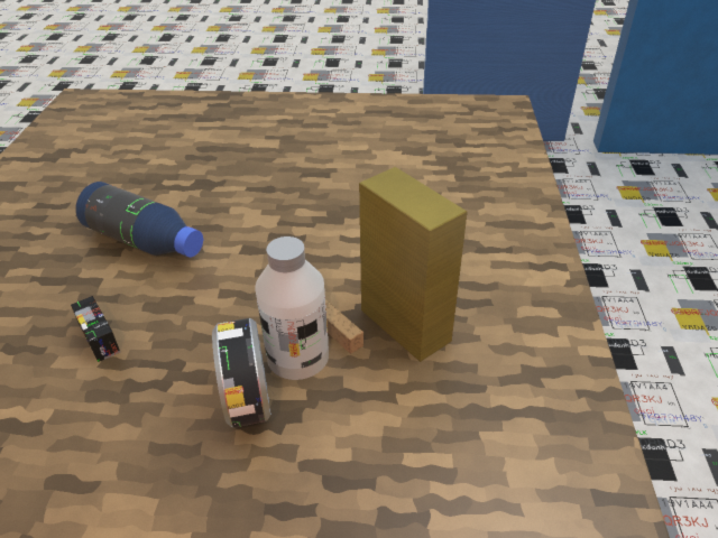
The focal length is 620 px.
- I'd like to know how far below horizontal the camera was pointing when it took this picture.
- roughly 41°
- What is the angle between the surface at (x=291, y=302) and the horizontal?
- roughly 59°
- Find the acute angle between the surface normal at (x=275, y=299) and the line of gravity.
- roughly 59°
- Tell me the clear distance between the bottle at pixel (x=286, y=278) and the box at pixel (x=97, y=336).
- roughly 14 centimeters
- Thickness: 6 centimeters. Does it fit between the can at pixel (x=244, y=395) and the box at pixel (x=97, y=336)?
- yes
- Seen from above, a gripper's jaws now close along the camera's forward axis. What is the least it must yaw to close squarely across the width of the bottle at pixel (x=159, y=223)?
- roughly 30°
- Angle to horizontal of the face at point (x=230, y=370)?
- roughly 37°
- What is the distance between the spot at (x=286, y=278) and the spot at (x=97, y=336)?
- roughly 20 centimeters
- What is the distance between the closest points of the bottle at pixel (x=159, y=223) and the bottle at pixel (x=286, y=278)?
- roughly 15 centimeters
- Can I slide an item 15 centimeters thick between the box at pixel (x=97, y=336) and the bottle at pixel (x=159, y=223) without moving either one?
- no
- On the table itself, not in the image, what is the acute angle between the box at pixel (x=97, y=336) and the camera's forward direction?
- roughly 34°
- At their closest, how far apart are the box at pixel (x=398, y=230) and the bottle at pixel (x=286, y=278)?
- roughly 5 centimeters
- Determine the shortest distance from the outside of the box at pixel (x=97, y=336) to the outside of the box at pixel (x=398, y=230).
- roughly 23 centimeters
